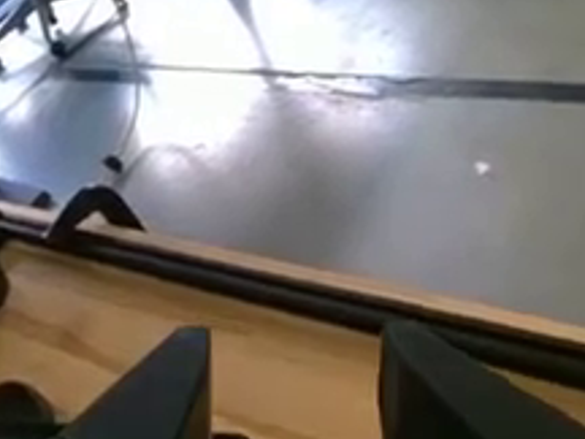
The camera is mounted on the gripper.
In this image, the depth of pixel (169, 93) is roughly 296.1 centimetres.
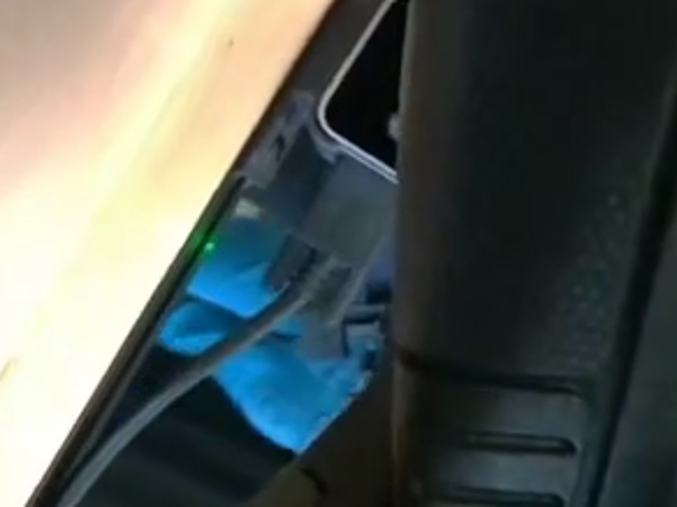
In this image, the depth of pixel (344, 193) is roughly 21.8 centimetres.
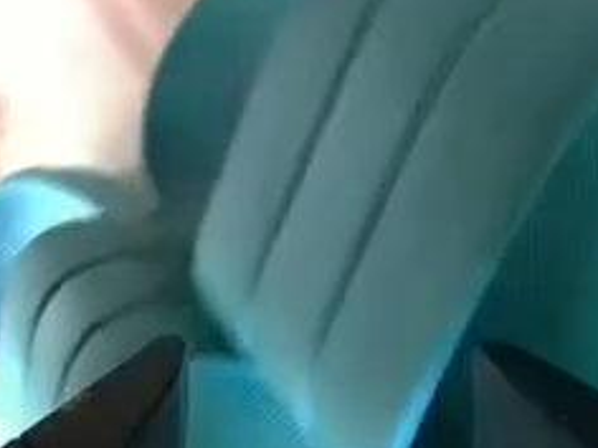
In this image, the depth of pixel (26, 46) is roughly 32.3 centimetres.
